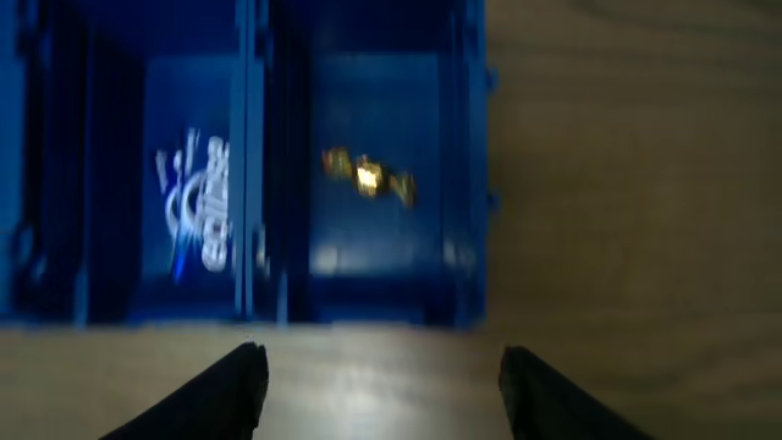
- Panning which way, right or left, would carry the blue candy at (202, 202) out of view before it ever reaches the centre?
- right
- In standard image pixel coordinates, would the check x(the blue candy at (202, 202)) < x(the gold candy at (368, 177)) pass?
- yes
